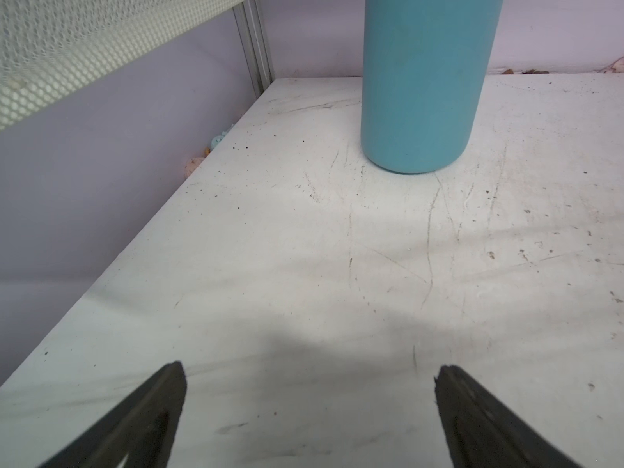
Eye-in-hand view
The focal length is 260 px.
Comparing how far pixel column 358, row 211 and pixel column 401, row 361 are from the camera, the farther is pixel column 358, row 211.
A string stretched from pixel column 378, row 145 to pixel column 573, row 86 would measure 10.1 inches.
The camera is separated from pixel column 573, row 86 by 11.5 inches.
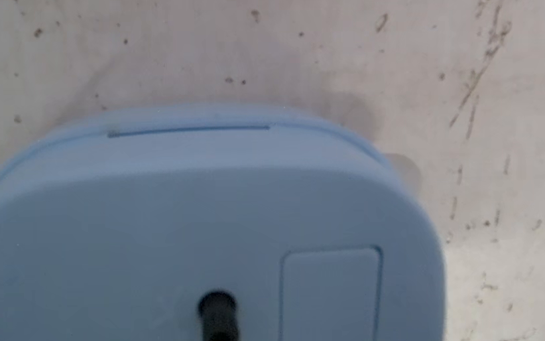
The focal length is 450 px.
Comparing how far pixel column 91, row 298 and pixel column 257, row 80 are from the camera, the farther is pixel column 257, row 80.
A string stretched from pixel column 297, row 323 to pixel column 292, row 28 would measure 2.3 inches.
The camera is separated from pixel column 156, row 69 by 3.9 inches.
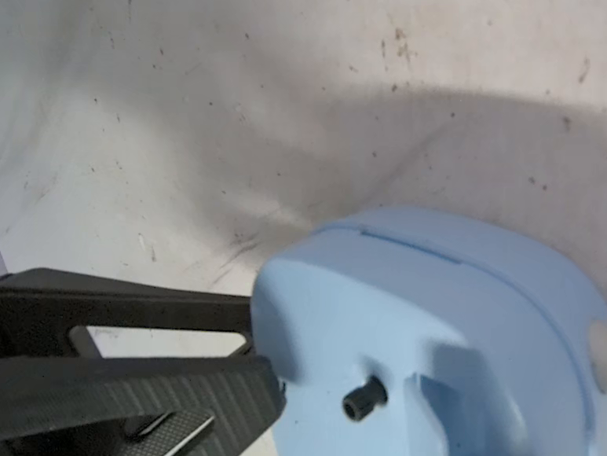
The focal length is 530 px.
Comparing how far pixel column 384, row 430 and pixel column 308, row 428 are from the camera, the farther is pixel column 308, row 428.
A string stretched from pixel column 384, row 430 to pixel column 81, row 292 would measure 3.8 inches.
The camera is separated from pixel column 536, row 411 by 3.3 inches.
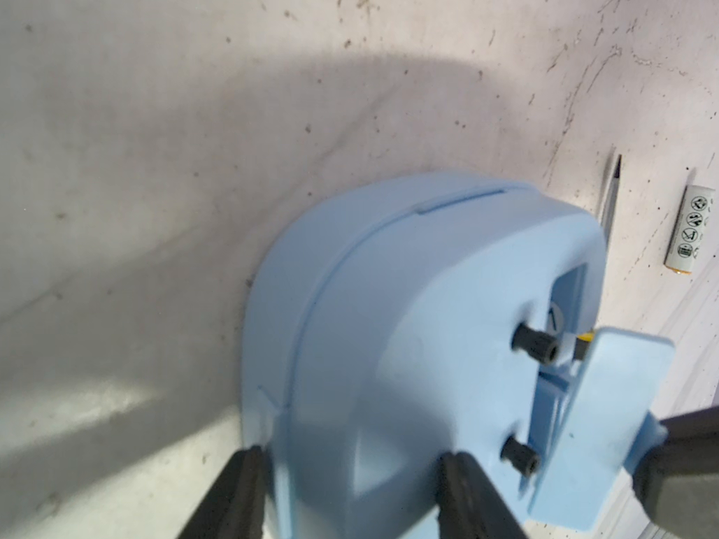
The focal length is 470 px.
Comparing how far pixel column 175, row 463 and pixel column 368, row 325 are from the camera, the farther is pixel column 175, row 463.
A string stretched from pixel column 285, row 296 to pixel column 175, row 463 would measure 1.7 inches.
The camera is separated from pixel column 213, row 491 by 3.4 inches.
